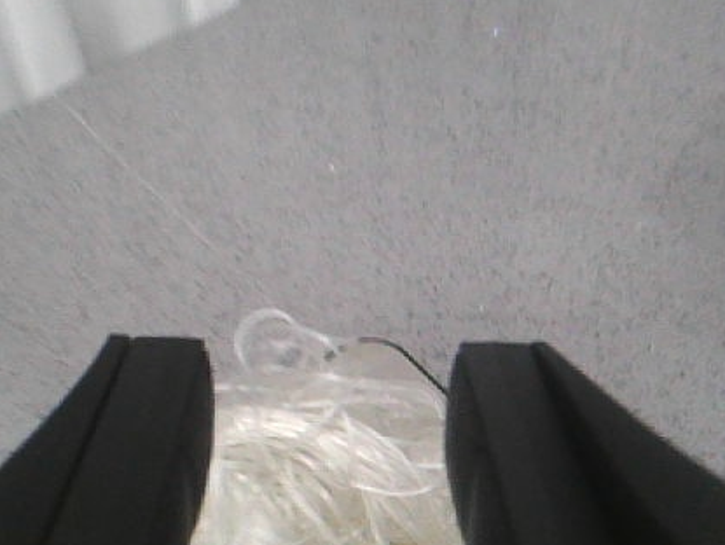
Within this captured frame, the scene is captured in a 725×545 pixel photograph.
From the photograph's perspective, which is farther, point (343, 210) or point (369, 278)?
point (343, 210)

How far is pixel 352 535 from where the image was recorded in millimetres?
251

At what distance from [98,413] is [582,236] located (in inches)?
15.84

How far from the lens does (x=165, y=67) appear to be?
1.920ft

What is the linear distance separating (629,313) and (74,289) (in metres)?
0.286

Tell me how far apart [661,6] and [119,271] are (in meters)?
0.426

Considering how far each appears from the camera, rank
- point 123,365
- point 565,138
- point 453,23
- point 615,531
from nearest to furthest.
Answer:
point 615,531 → point 123,365 → point 565,138 → point 453,23

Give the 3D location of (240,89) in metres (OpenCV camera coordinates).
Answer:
(-0.082, -0.123, 0.566)

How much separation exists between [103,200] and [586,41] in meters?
0.342

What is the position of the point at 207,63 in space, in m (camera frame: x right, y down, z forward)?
(-0.109, -0.146, 0.587)

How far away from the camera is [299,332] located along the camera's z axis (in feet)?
1.413

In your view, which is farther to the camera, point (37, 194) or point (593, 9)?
point (593, 9)

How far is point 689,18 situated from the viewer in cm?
60.5

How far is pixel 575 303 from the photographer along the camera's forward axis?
0.438 metres

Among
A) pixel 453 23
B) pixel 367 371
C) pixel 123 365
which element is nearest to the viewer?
pixel 123 365

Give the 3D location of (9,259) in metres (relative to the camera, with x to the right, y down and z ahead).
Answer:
(-0.194, -0.007, 0.468)

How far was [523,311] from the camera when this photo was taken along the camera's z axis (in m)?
0.436

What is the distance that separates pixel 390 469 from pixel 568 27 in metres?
0.441

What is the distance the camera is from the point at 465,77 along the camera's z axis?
56.8 centimetres

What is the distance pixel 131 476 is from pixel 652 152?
47.6cm

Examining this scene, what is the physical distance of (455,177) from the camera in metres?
0.503

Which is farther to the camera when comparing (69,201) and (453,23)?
(453,23)

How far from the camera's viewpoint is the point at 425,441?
267 mm
